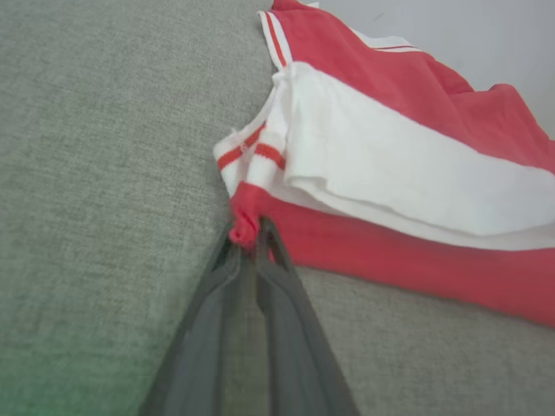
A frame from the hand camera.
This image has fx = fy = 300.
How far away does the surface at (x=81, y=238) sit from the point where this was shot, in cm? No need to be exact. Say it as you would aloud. eight centimetres
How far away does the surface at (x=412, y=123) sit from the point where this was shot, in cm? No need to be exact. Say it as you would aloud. fourteen centimetres
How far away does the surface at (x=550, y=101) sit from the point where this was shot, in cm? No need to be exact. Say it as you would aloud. sixty centimetres
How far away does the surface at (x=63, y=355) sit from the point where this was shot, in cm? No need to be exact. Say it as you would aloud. seven centimetres
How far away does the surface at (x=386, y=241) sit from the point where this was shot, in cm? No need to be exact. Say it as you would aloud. twelve centimetres
